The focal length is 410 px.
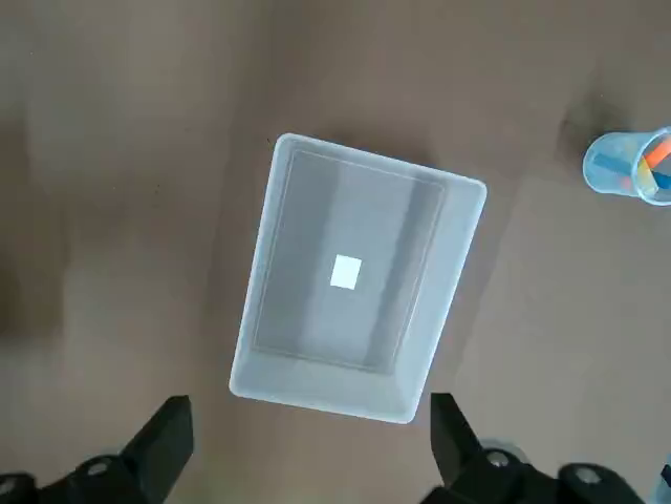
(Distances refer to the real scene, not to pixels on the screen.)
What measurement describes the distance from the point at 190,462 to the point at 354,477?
0.266 metres

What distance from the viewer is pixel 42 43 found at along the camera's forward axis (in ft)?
1.581

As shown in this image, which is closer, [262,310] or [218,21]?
[218,21]

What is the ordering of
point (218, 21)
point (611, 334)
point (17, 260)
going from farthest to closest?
point (611, 334) → point (17, 260) → point (218, 21)

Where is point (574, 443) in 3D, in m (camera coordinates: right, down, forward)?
(0.397, 0.318, 0.675)

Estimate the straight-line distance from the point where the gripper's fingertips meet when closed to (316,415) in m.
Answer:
0.516

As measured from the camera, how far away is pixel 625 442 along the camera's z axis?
0.680 m

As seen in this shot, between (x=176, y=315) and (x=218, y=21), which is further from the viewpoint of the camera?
(x=176, y=315)

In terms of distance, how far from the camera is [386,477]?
668mm

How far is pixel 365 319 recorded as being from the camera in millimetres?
597

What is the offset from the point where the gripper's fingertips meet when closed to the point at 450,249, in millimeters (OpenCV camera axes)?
(152, -60, 360)

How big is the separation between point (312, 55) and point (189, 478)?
0.657 m

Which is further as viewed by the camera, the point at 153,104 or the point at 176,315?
the point at 176,315

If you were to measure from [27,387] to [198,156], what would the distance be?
428 mm

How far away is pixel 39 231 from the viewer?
1.760 feet

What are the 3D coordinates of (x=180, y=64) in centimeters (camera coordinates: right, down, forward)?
(-19.2, -23.3, 49.6)

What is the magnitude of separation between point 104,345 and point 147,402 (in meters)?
0.108

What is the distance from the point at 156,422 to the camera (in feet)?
0.393

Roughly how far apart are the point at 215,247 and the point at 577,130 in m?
0.517

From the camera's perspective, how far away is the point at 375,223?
0.561 meters

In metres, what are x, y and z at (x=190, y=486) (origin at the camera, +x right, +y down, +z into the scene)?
(-0.237, 0.376, 0.650)

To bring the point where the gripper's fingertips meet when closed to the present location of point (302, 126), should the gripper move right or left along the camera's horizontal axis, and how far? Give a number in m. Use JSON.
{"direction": "left", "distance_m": 0.036}

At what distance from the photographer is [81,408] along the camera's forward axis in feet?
1.984

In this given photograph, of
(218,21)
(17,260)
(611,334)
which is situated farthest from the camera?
(611,334)

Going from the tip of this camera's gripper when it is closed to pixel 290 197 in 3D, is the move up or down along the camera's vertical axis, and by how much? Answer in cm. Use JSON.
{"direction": "up", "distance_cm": 13.0}

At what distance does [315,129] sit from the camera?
525 mm

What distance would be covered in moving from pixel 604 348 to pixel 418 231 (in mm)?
360
